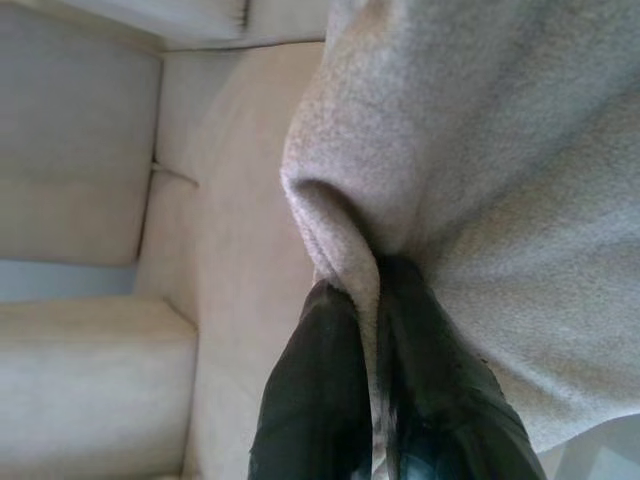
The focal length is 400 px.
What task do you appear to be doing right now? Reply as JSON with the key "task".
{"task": "gripping and handling a piece of soft cloth near a sofa"}
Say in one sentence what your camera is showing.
Two dark gripper fingers are pinching a fold of fuzzy greyish-beige cloth, with a beige sofa behind it.
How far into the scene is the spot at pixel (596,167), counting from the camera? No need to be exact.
7 cm
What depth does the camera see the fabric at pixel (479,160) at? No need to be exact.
8 cm
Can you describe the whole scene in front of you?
My dark gripper fingers come in from the bottom of the view and hold a fold of soft, greyish-beige cloth that fills much of the right side. Behind it and to the left is a beige sofa with cushions, which looks turned sideways from this angle.
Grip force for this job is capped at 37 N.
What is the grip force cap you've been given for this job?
37 N
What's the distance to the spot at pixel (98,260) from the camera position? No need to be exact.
97 cm
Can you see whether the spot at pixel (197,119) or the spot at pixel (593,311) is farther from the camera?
The spot at pixel (197,119)
